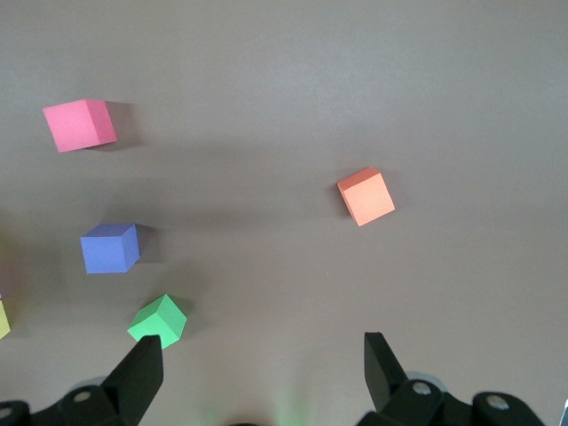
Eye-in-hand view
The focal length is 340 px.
(1) With left and right reversed by mistake, which of the green cube located at (161, 319) or the orange cube located at (364, 190) would be picked as 'the one on the left'? Return JSON.
Solution: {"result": "the orange cube"}
(2) Which side edge of the image is the orange cube located at (364, 190) not nearer to than the green cube located at (161, 319), right or left? Return JSON.
Solution: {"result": "left"}
